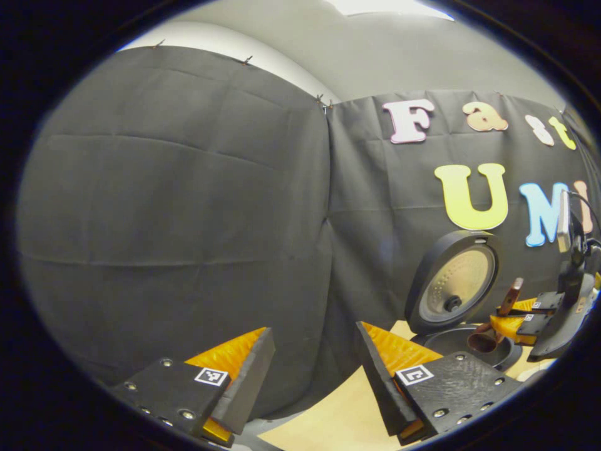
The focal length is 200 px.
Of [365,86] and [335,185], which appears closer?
[335,185]

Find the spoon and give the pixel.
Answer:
(491, 326)

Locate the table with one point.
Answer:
(325, 419)

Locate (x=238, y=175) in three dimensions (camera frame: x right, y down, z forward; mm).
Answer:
(-233, -212, 696)

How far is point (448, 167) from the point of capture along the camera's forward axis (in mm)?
737

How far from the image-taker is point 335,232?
3.436 feet

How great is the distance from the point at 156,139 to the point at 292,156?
0.635 meters

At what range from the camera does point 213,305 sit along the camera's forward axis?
564 mm

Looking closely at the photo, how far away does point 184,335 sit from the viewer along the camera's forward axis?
0.461 metres

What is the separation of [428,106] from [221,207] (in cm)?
130.3

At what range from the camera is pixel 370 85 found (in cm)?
246.9

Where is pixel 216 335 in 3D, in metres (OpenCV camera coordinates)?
(-0.293, 0.421, 0.540)

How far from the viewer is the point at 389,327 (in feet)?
2.748

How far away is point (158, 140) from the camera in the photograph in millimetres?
457

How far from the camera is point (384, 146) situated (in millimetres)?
968

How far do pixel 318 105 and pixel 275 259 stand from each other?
1210 millimetres

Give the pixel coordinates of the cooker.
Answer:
[461,343]

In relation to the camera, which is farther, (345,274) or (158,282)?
(345,274)

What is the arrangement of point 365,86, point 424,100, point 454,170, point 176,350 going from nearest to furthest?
point 176,350, point 454,170, point 424,100, point 365,86

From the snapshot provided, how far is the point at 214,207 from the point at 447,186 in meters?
0.988
